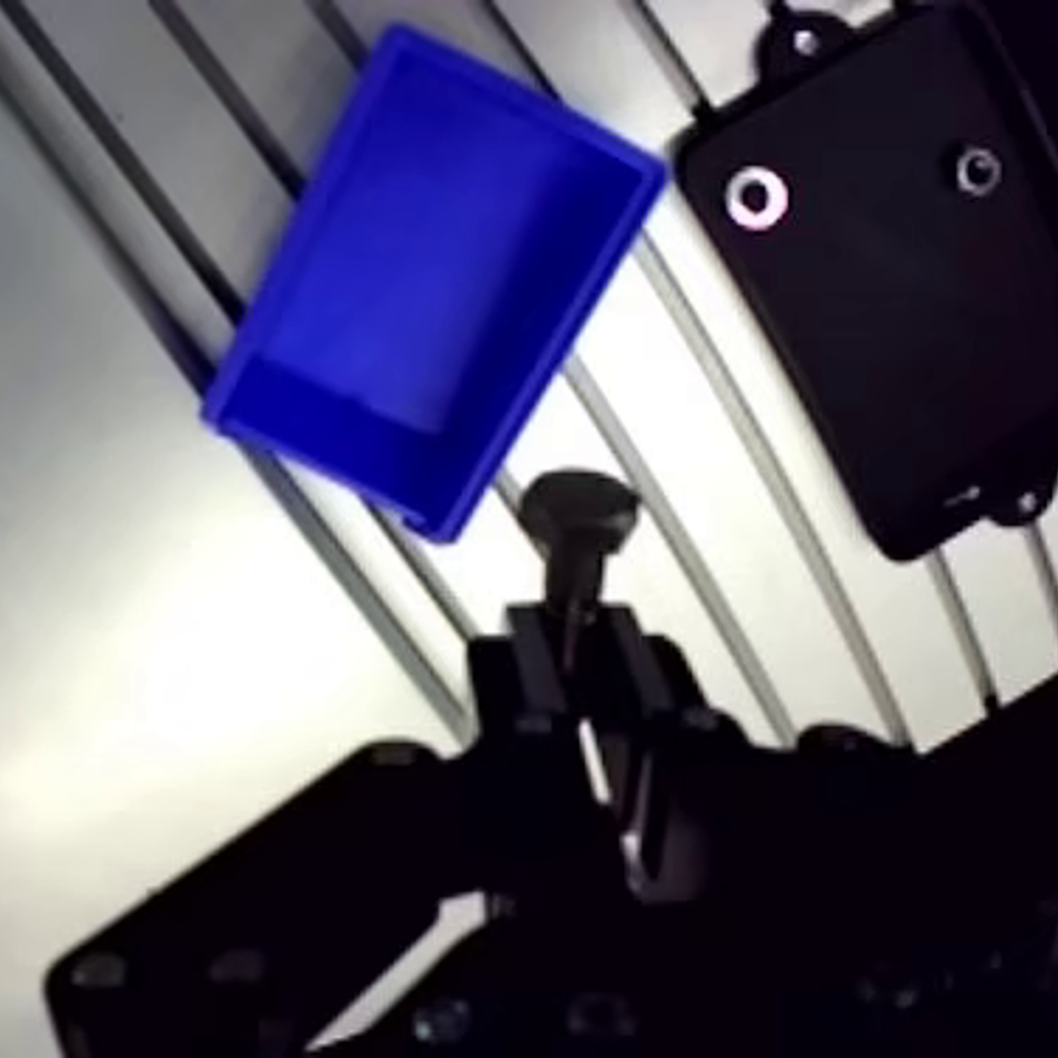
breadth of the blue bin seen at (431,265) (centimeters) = 10.2
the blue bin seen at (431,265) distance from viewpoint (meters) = 0.416
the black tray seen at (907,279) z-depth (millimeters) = 394
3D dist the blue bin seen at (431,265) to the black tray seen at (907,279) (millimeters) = 196
